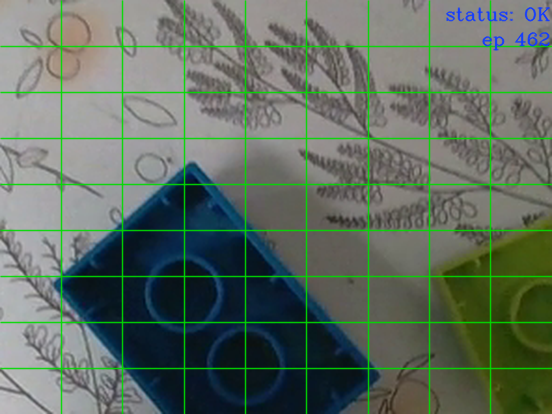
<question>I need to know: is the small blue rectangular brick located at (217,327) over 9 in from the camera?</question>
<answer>No.</answer>
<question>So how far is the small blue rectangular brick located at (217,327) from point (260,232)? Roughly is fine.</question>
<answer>Around 1 in.</answer>
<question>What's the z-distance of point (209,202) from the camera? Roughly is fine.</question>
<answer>Around 5 in.</answer>
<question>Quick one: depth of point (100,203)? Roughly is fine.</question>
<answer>Around 6 in.</answer>
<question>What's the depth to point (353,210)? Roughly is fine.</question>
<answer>Around 6 in.</answer>
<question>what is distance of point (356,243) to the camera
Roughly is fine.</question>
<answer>Around 6 in.</answer>
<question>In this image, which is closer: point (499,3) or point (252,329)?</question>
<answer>Point (252,329).</answer>
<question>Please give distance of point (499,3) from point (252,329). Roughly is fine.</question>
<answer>Around 3 in.</answer>
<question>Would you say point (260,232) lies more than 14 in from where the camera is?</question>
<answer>No.</answer>
